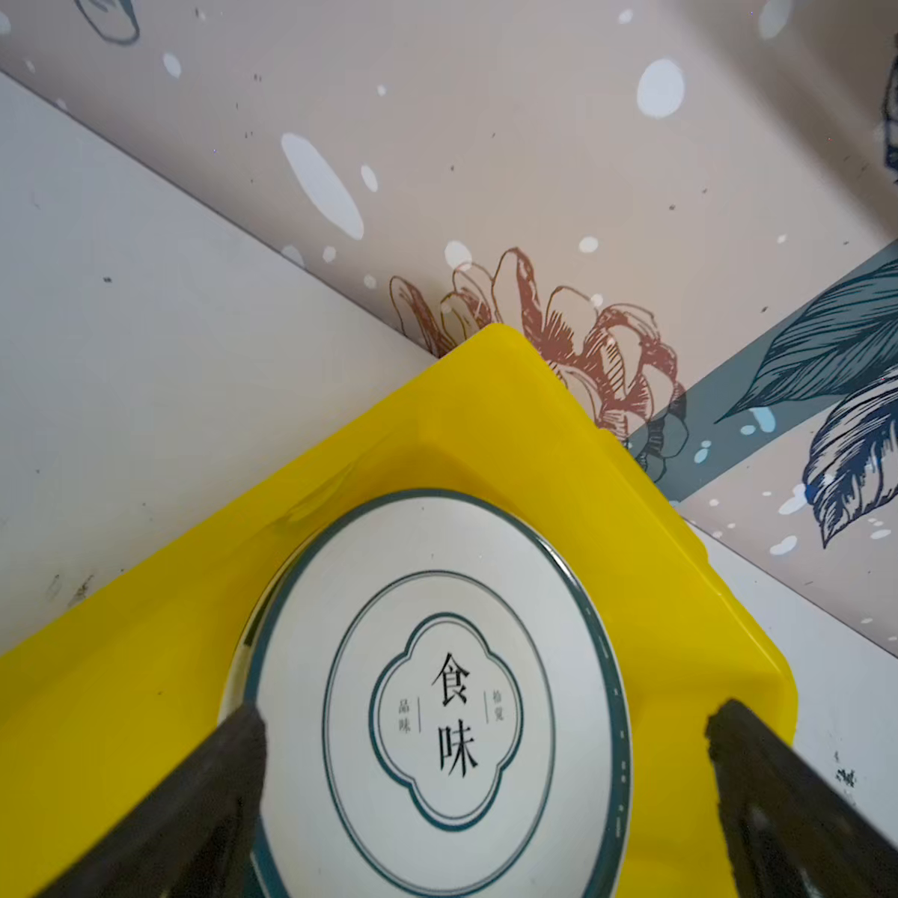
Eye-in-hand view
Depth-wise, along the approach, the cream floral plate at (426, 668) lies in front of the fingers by 0.090 m.
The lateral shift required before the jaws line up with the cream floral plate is 0.026 m to the left.
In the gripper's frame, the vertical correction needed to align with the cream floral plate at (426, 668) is 0.093 m down.
